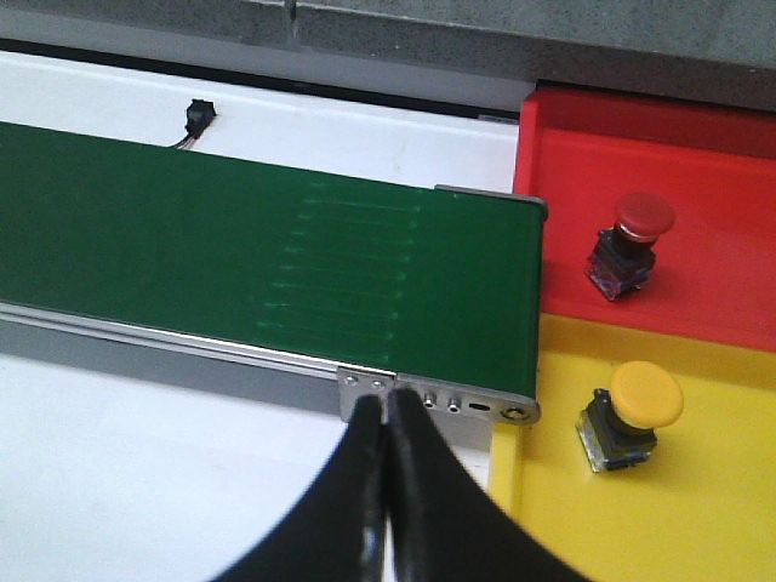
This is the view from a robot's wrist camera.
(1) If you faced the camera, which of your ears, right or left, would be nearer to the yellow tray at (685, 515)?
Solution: Left.
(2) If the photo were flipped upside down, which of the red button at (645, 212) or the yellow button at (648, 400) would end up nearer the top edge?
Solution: The yellow button.
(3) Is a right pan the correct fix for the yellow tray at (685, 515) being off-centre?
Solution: Yes.
